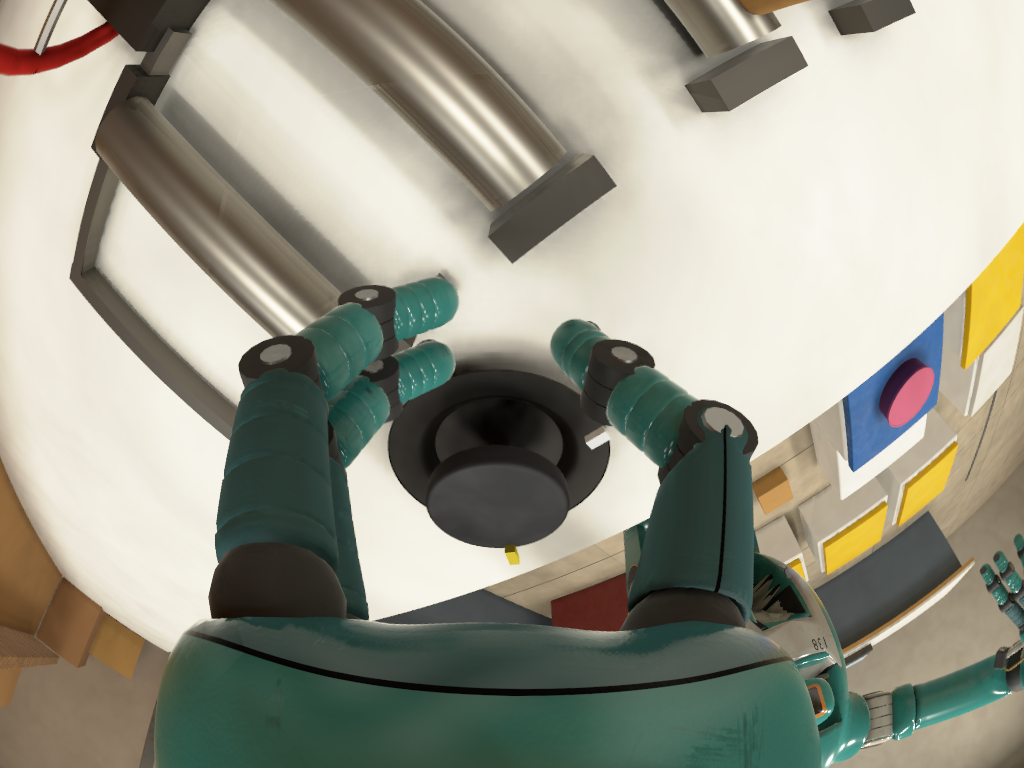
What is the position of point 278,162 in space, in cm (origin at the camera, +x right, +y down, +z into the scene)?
(-14.9, -14.1, 19.4)

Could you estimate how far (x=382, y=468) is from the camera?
0.348 meters

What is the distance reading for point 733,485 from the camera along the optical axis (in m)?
0.066

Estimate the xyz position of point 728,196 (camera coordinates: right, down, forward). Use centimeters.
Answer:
(14.0, -12.2, 21.0)

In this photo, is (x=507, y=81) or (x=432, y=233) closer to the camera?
(x=507, y=81)

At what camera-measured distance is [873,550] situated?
2.550 meters

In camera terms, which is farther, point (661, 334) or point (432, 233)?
point (661, 334)

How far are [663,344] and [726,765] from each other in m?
0.278

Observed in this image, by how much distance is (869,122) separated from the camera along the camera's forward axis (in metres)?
0.160

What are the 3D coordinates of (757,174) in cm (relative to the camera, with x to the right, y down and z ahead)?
(16.1, -13.8, 19.9)

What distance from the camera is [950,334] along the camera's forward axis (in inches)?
34.37

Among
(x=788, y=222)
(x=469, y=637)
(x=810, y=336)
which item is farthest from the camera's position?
(x=810, y=336)

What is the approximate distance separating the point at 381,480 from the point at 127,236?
33.4cm

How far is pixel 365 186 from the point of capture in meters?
0.209

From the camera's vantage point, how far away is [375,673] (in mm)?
27

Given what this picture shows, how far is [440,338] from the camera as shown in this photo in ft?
0.890

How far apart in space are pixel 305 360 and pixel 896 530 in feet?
15.491

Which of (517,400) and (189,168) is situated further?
(517,400)

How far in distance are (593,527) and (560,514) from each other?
153mm

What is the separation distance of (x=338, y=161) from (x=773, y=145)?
0.278m

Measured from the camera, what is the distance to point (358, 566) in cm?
6.8

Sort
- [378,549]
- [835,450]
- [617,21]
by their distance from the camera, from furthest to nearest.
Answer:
[835,450] → [378,549] → [617,21]

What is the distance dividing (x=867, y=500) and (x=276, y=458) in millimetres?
2600
